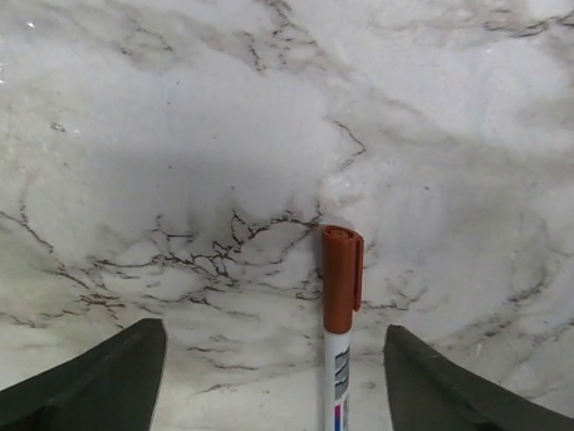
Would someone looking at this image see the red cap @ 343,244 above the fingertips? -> Yes.
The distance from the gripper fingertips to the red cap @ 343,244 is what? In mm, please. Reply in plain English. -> 44 millimeters from the fingertips.
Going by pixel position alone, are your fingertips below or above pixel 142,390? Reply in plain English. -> The fingertips appear above pixel 142,390 in the picture.
